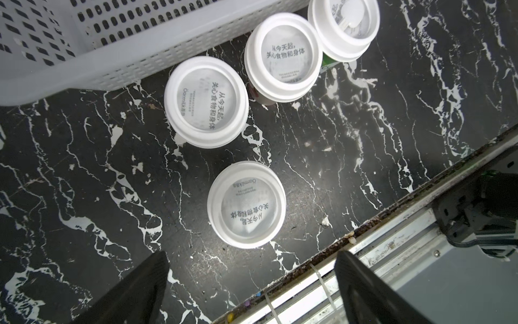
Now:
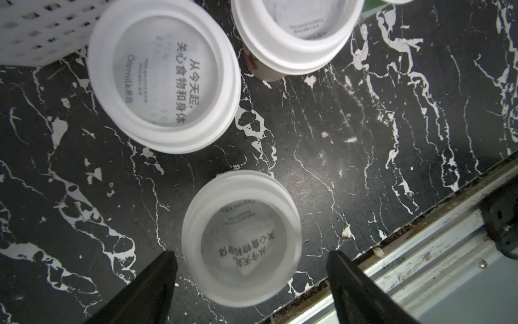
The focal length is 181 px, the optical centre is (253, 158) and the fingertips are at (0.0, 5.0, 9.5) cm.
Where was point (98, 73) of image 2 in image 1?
[169, 98]
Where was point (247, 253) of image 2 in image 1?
[250, 215]
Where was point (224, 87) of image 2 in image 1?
[240, 108]
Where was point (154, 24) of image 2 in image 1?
[200, 72]
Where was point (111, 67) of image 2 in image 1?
[176, 95]
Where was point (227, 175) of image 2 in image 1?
[238, 163]
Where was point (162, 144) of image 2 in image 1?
[199, 140]
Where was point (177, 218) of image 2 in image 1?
[195, 202]
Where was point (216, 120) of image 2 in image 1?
[234, 127]
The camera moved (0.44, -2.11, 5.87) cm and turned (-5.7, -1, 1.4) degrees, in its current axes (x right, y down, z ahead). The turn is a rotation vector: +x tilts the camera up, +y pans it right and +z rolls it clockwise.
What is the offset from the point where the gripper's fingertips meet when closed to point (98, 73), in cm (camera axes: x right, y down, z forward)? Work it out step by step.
Match in image 1: (169, 98)
Lens distortion: small
Without the rotation = (169, 98) rotated by (5.7, 1, -1.4) degrees = (168, 80)
Disparity in x = 168 − 98 = 70 px
Pixels from centre = 168 − 253 = -85 px
Depth = (focal length × move right − pixels from centre × move ahead) / disparity = (181 × 0.44 − (-85) × 5.87) / 70 = (79.64 − (-498.95)) / 70 = 578.59 / 70 = 8.3 cm
Right of the camera ≈ -7.1 cm
Down from the camera ≈ -3.6 cm
Offset = (right, down, depth) − fingertips = (-7.1, -3.6, 8.3) − (0.0, 5.0, 9.5) = (-7.1, -8.6, -1.2) cm
Between the fingers? no
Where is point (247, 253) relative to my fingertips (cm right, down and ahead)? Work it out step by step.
Match in image 1: (250, 215)
Lens distortion: small
Without the rotation = (250, 215) rotated by (5.7, 1, -1.4) degrees = (254, 196)
Disparity in y = 196 − 253 = -57 px
Pixels from centre = 196 − 158 = 38 px
Depth = (focal length × move down − pixels from centre × move ahead) / disparity = (181 × (-2.11) − 38 × 5.87) / (-57) = (-381.91 − 223.06) / (-57) = -604.97 / (-57) = 10.6 cm
Right of the camera ≈ -0.3 cm
Down from the camera ≈ 5.2 cm
Offset = (right, down, depth) − fingertips = (-0.3, 5.2, 10.6) − (0.0, 5.0, 9.5) = (-0.3, 0.2, 1.1) cm
Between the fingers? maybe
